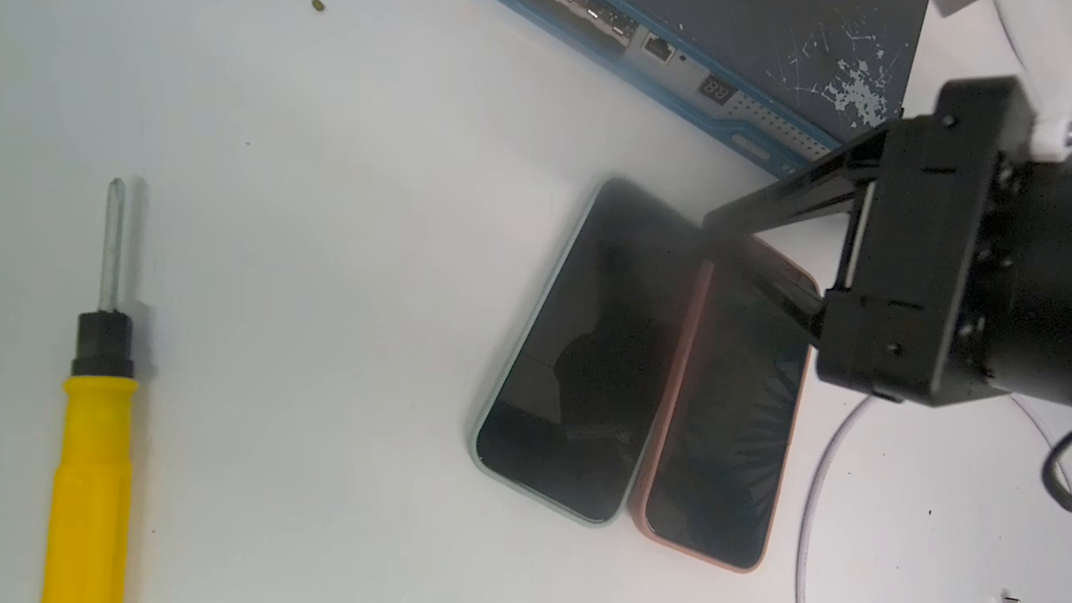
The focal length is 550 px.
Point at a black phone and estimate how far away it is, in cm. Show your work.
Pixel: (569, 415)
Edges: (534, 495), (675, 212)
Apparent size = sqrt((675 - 534)^2 + (495 - 212)^2) = 316 px
Real size ≈ 14.6 cm
Distance = focal length * real size / apparent size = 550 * 14.6 / 316 = 25.4 cm
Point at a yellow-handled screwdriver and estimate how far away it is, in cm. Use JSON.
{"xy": [87, 538], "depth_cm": 17.6}
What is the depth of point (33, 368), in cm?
19.1
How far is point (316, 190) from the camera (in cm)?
23.3
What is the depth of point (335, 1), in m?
0.252
